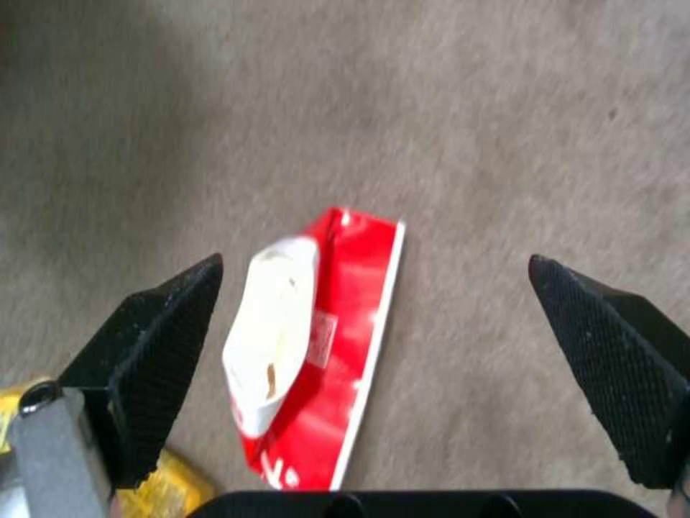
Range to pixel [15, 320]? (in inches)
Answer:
11.3 in.
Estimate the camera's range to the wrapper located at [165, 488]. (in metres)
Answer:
Around 0.249 m.
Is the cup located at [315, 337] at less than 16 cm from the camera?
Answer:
nope
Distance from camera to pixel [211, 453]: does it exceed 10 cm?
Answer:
yep
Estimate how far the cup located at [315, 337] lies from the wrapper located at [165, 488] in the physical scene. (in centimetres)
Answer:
approx 13.6 cm
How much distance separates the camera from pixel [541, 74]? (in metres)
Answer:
It's roughly 0.337 m from the lens.
